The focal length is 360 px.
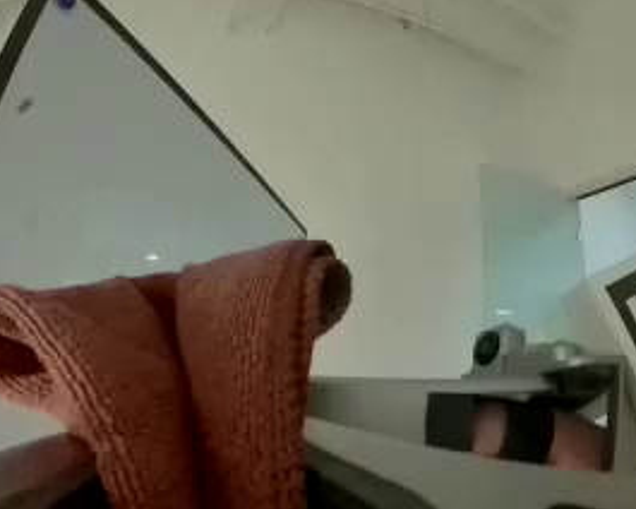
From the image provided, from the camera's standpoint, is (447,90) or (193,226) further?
(447,90)

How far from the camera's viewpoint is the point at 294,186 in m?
1.755

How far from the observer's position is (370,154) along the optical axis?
194.6 cm

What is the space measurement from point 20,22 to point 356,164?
67.61 inches

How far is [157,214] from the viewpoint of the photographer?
0.571 m

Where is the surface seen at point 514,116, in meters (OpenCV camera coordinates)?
(1.391, -0.905, 2.433)

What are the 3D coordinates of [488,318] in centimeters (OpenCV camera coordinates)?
(90.1, 32.9, 194.9)

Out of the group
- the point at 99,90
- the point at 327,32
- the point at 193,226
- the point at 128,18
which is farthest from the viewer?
the point at 327,32

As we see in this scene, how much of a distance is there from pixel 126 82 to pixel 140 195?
0.606 feet

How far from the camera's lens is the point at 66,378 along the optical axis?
0.053m

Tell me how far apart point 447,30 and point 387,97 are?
64.4 centimetres

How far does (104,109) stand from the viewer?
0.431 meters

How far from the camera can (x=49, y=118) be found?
0.341m

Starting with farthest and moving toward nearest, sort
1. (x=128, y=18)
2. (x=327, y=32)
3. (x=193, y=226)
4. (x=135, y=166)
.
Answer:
(x=327, y=32)
(x=128, y=18)
(x=193, y=226)
(x=135, y=166)

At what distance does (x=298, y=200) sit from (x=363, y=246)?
0.382 metres

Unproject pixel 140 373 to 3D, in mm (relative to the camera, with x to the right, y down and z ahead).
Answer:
(-32, 23, 60)

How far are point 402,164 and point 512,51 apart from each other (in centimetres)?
132.5

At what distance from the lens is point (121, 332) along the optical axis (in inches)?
2.47

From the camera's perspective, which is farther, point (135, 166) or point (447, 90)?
point (447, 90)

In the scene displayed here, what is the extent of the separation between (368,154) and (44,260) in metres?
1.779

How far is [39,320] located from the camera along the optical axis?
0.182 feet

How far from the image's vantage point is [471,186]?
2126mm

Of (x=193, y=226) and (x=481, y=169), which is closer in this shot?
(x=193, y=226)
